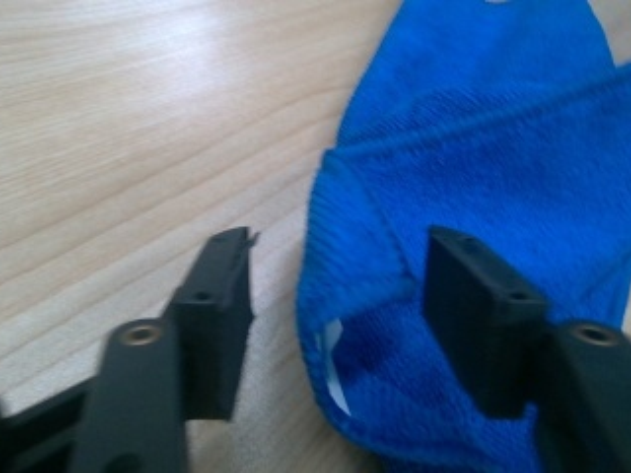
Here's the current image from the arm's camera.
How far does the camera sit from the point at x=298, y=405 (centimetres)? Its depth is about 11.5 centimetres.
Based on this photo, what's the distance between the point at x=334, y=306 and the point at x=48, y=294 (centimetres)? Straight line: 8.0 centimetres.
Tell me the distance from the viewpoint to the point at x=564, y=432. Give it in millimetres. It's 61 millimetres away.
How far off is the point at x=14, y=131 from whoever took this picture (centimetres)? 14.0 centimetres from the camera.
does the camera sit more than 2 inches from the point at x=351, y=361 Yes
